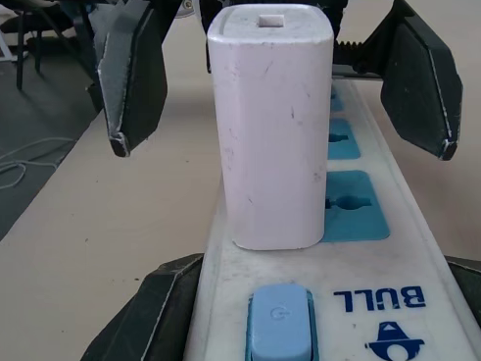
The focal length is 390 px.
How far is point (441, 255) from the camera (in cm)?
8.8
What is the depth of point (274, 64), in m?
0.07
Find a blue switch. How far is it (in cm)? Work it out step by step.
Position in the image: (280, 332)
Edge pixels: (248, 328), (311, 328)
Size in pixels = 311 − 248 = 63 px
Actual size ≈ 1.1 cm
Depth = focal length × actual size ÷ size in pixels = 390 × 1.1 ÷ 63 = 6.8 cm
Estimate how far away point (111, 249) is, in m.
0.16
